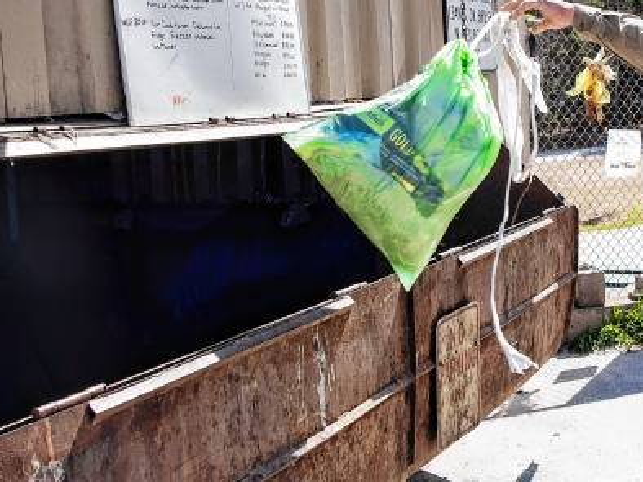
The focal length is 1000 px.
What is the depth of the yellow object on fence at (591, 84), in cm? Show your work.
Edges: (610, 57), (586, 113)
Physical size ≈ 24.8 cm
Size in pixels = √((610 − 586)² + (113 − 57)²) = 61 px
Distance from the camera = focal length × physical size / size in pixels = 1000 × 24.8 / 61 = 406.6 cm
